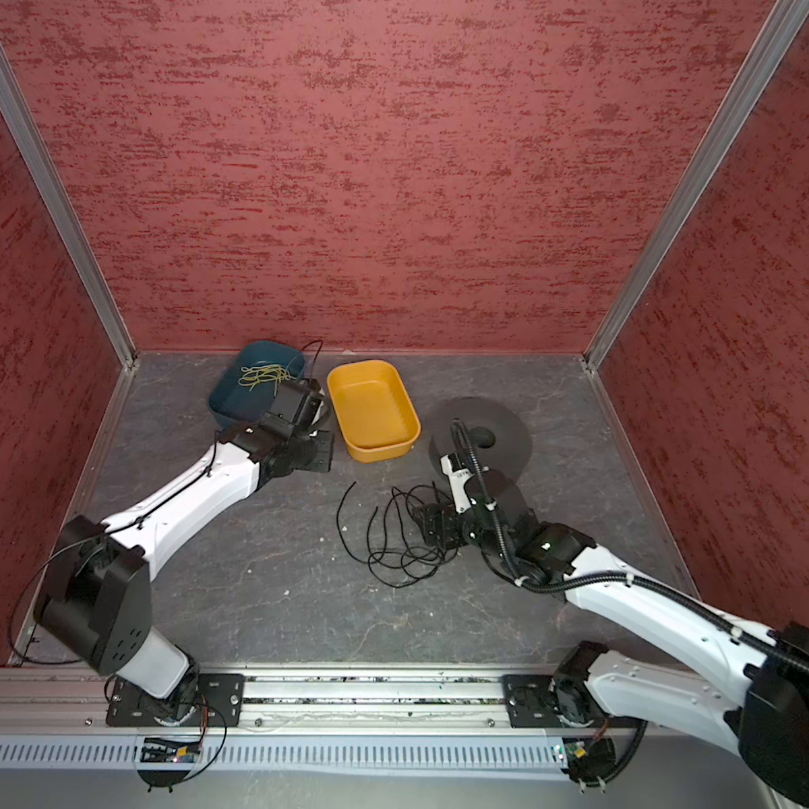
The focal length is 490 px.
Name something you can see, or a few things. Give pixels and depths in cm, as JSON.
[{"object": "white vented cable duct", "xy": [226, 758], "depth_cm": 72.0}]
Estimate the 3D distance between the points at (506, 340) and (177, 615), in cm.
96.4
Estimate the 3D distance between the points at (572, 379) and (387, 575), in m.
0.679
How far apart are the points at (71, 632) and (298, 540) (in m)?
0.510
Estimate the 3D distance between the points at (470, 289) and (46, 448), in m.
0.945
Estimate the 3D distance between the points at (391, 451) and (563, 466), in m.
0.378
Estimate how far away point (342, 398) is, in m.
1.165
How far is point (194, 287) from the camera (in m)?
1.121
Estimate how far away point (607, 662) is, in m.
0.641
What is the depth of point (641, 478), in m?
1.080
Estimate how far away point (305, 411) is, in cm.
67.9
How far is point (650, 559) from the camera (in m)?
0.920
